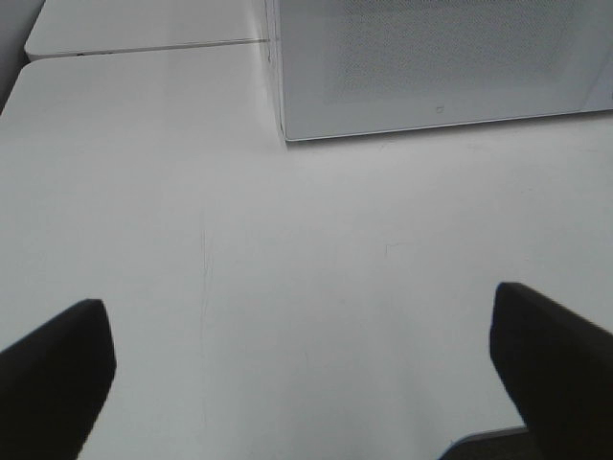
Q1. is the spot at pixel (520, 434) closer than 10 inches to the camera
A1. no

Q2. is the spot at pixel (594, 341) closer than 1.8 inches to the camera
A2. no

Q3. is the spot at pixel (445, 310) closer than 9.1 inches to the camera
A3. no

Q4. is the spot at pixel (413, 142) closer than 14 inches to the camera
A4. no

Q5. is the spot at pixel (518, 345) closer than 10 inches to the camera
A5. yes

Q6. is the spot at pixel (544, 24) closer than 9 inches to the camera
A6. no

